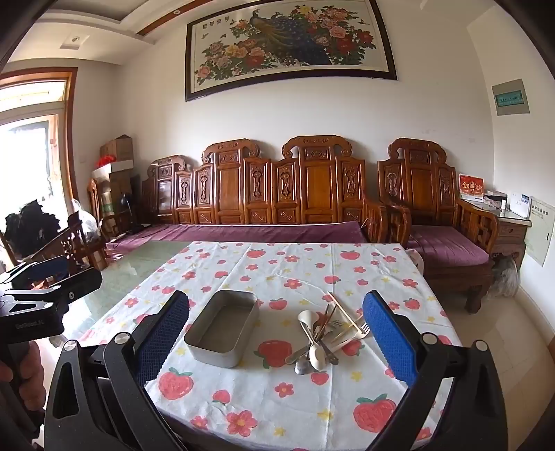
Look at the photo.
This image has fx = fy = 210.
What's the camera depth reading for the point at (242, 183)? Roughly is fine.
Around 1.6 m.
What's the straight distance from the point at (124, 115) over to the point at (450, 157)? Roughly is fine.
Around 3.3 m.
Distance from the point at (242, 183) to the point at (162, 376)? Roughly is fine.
Around 1.5 m.
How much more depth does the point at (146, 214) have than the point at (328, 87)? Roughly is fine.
Around 0.6 m.
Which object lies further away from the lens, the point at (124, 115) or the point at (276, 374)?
The point at (124, 115).
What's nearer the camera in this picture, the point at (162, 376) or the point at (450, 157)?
The point at (162, 376).
